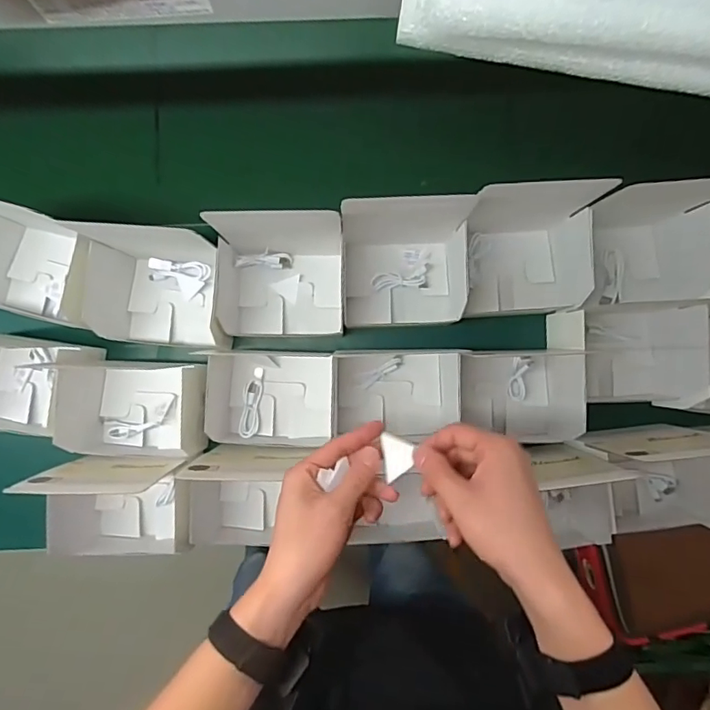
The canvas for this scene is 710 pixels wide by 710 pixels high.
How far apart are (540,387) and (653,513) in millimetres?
225

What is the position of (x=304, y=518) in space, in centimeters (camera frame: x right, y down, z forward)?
(-4.1, 13.1, 40.7)

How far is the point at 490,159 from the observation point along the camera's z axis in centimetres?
86.3

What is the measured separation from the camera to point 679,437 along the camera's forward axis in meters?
0.601

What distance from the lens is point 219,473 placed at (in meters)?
0.544

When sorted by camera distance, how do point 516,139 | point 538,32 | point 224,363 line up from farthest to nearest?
point 516,139 > point 224,363 > point 538,32

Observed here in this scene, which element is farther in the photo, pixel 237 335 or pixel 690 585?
pixel 690 585

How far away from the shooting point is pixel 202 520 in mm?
665

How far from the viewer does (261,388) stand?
2.247ft

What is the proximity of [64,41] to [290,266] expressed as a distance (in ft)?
1.516

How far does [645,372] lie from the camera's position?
27.41 inches

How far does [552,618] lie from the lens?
0.349 metres

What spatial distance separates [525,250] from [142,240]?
1.698ft

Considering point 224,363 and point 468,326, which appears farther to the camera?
point 468,326

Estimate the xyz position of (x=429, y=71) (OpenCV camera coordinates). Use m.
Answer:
(0.120, -0.455, 0.814)

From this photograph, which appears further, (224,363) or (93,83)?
(93,83)

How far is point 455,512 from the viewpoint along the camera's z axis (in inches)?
15.38

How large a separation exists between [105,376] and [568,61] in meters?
0.655

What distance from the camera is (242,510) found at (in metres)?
0.687

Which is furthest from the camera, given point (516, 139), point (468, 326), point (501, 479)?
point (516, 139)

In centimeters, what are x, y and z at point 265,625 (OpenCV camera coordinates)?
(-6.5, 19.7, 37.0)

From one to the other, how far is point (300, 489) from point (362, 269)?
13.81 inches

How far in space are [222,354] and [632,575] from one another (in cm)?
85.3
